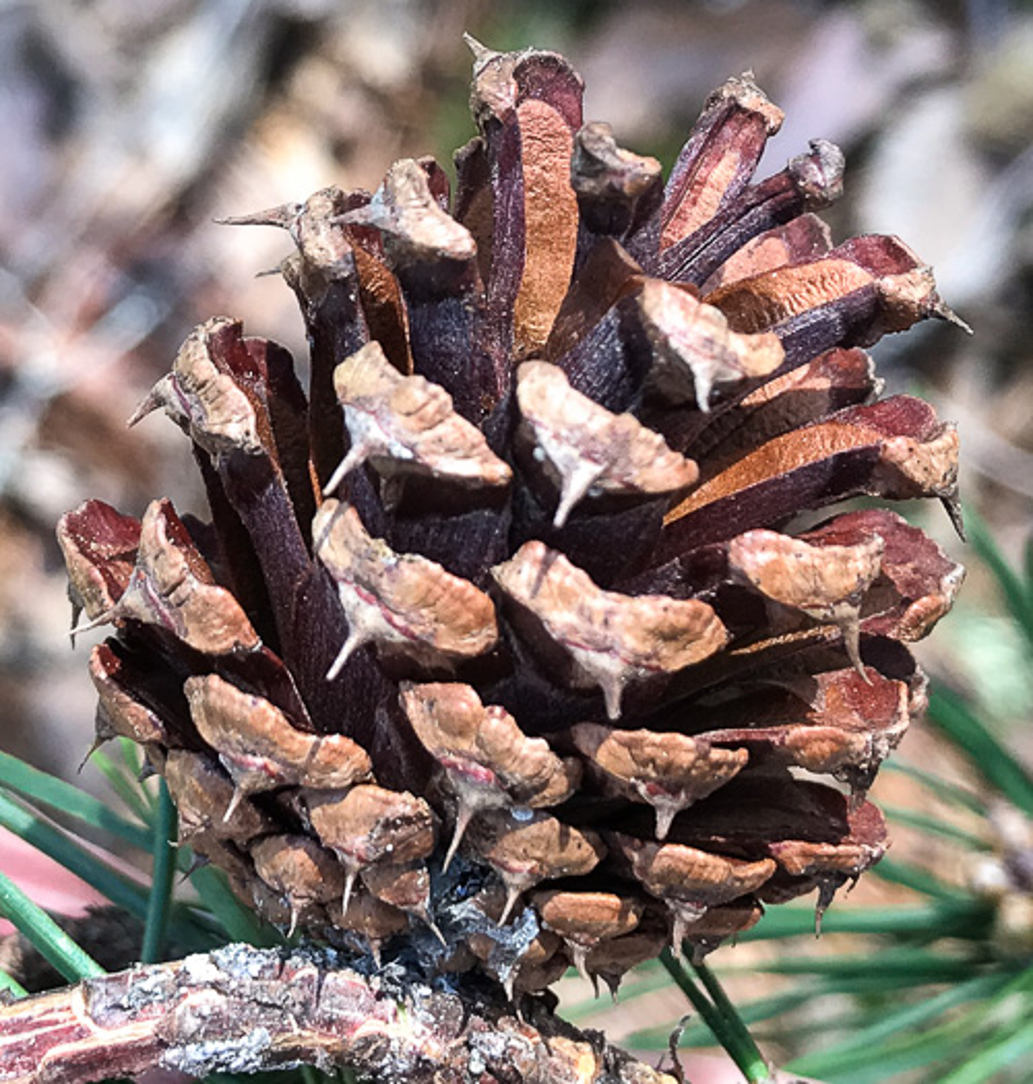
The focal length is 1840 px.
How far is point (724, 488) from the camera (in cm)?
11.3
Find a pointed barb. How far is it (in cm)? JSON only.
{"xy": [459, 831], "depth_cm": 10.3}
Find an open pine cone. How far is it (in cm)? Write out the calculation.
Location: (540, 550)
Edge pixels: (308, 930), (779, 120)
Apparent size = √((779 - 308)² + (930 - 120)²) = 937 px
Physical size ≈ 5.5 cm
Depth = focal length × physical size / apparent size = 1840 × 5.5 / 937 = 10.8 cm
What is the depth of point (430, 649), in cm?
10.2
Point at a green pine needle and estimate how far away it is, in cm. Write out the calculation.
Location: (160, 878)
Edge pixels: (151, 963), (164, 781)
Apparent size = √((164 - 151)² + (963 - 781)²) = 182 px
Physical size ≈ 1.2 cm
Depth = focal length × physical size / apparent size = 1840 × 1.2 / 182 = 12.1 cm
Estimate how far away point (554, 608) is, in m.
0.100
